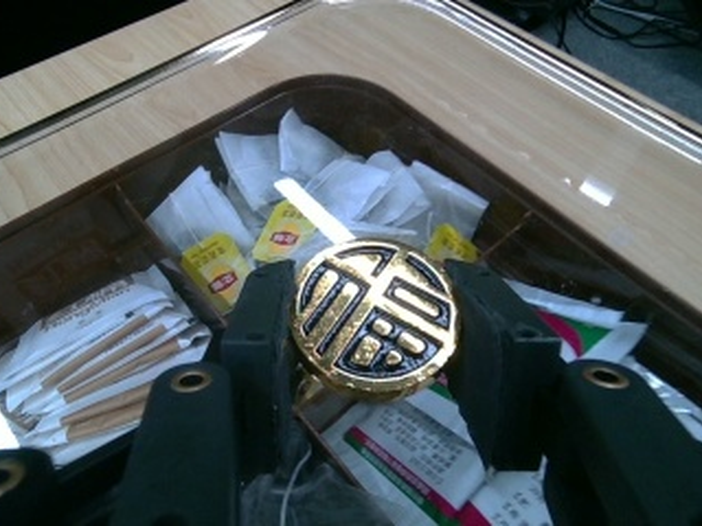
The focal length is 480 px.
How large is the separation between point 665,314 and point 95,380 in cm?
20.7

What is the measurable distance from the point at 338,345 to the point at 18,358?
0.158 meters

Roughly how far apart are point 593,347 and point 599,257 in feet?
0.118

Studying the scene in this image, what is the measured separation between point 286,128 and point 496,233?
11.2cm

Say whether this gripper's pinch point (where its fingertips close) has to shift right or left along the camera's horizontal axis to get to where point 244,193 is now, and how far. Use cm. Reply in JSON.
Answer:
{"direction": "left", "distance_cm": 5.1}

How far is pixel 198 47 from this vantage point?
13.59 inches

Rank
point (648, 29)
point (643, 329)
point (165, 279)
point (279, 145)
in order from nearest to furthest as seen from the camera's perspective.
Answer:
point (643, 329), point (165, 279), point (279, 145), point (648, 29)

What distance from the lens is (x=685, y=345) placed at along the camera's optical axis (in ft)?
0.576

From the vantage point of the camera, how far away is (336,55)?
347 mm

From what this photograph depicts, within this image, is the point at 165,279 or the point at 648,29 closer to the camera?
the point at 165,279

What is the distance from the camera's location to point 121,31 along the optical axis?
0.353m

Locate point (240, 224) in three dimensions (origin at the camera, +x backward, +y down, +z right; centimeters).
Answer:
(-20.7, -1.7, -4.9)

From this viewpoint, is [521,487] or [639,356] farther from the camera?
[639,356]

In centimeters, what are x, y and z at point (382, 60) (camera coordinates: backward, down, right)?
(-34.6, -14.7, 2.3)

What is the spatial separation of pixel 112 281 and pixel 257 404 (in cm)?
17.8

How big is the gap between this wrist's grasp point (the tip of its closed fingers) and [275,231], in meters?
0.102

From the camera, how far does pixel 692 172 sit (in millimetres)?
299

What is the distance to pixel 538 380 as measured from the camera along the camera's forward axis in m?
0.070

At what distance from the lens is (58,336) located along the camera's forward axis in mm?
182

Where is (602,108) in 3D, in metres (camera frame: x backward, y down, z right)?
(-0.329, -0.104, 0.169)

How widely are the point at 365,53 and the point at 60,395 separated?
29.6 cm

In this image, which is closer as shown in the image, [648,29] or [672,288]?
[672,288]

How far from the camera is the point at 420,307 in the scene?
0.086 meters

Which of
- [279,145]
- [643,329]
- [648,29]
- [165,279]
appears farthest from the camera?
[648,29]

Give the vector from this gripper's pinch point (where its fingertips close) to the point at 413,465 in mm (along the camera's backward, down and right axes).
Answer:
(-47, 61, 18)

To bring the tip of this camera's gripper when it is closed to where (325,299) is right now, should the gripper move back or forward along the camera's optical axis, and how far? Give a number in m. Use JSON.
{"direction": "back", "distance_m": 0.024}

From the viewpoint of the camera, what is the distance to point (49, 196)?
0.264 meters
